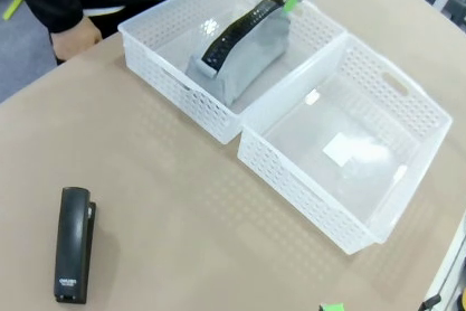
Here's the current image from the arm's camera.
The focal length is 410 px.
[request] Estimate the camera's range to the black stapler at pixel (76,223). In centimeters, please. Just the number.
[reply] 40.2
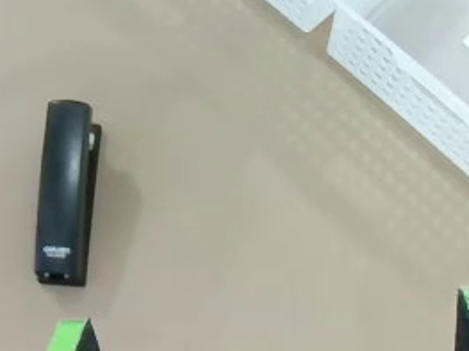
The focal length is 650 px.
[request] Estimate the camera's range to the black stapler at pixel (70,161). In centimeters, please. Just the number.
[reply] 40.1
